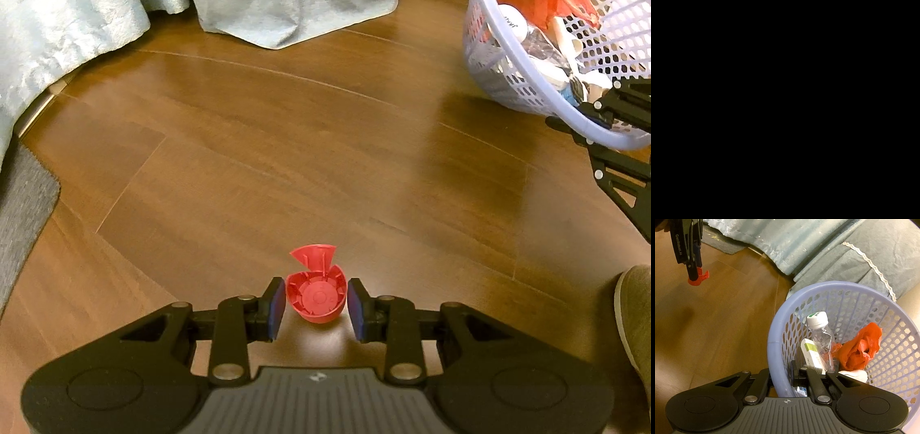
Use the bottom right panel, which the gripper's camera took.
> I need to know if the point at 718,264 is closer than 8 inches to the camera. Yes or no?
no
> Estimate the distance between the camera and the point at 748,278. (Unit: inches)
The estimated depth of the point at 748,278 from the camera is 16.5 inches.
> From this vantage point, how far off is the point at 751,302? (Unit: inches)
Judging by eye, the point at 751,302 is 14.1 inches from the camera.
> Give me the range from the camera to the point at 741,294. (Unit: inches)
The point at 741,294 lies at roughly 13.6 inches from the camera.
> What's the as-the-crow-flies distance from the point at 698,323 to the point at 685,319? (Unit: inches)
The distance from the point at 698,323 to the point at 685,319 is 1.4 inches.
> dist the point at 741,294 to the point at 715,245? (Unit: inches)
Between the point at 741,294 and the point at 715,245, the distance is 14.2 inches.
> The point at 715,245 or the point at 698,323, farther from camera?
In terms of distance to the camera, between the point at 715,245 and the point at 698,323 the larger belongs to the point at 715,245.
